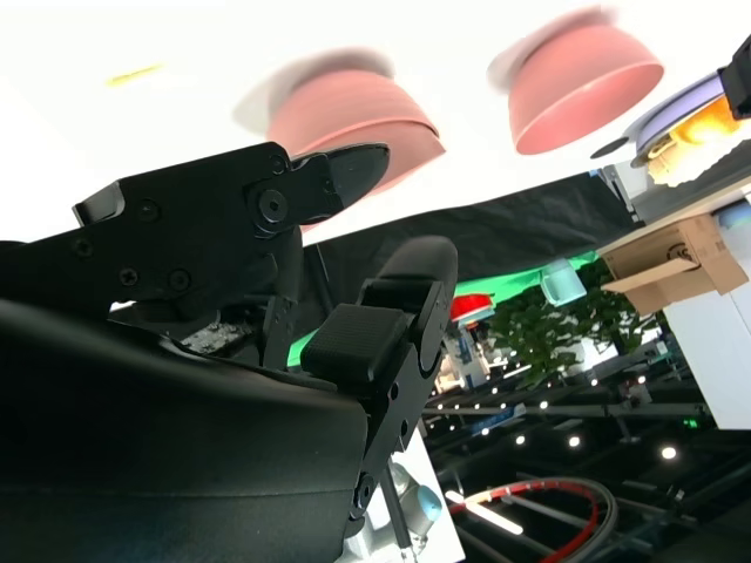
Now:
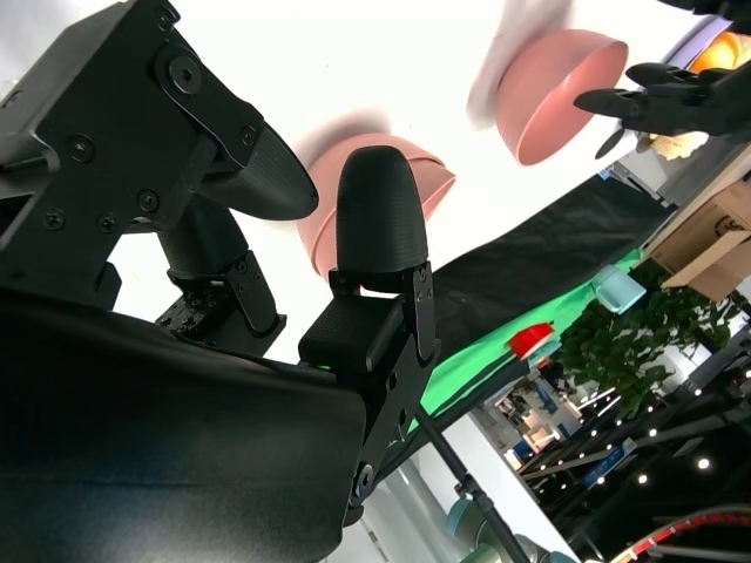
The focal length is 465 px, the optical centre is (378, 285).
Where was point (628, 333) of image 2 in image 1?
[556, 316]
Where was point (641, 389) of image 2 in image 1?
[548, 368]
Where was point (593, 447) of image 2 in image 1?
[489, 402]
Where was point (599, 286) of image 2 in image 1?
[546, 276]
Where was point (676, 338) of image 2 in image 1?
[595, 333]
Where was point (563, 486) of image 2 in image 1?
[452, 427]
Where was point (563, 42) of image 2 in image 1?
[604, 42]
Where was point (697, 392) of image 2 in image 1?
[594, 382]
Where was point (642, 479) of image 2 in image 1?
[520, 440]
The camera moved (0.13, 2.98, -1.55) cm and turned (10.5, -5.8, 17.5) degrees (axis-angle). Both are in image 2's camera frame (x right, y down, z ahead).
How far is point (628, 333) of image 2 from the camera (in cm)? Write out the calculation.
Match in image 1: (556, 316)
Lens distortion: small
Without the rotation = (556, 316) rotated by (-10.5, 5.8, -17.5) degrees = (630, 339)
Parallax in y = 339 − 333 = 6 px, too small to triangulate
Depth by eye ≈ 326.0 cm
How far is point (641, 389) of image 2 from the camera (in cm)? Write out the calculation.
Match in image 1: (548, 368)
Lens distortion: small
Without the rotation = (548, 368) rotated by (-10.5, 5.8, -17.5) degrees = (644, 396)
Parallax in y = 396 − 389 = 7 px, too small to triangulate
Depth by eye ≈ 320.8 cm
